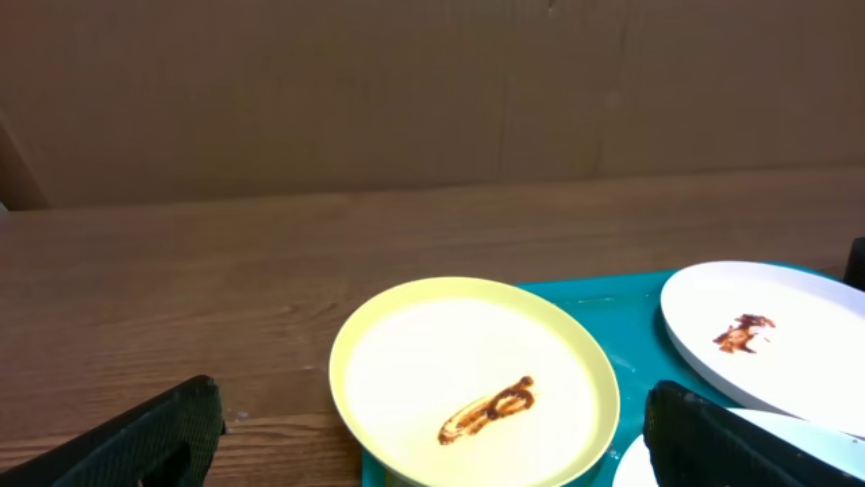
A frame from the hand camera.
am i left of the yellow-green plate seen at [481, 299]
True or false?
true

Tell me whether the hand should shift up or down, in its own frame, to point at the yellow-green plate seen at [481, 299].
down

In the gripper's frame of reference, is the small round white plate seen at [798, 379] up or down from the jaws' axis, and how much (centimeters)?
down 14.3 cm

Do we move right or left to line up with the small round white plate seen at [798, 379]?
right

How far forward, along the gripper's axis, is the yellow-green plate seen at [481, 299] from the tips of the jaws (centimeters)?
23.1 cm

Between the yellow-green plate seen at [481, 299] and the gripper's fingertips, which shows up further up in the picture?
the yellow-green plate seen at [481, 299]

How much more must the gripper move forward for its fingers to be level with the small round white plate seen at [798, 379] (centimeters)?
15.8 cm

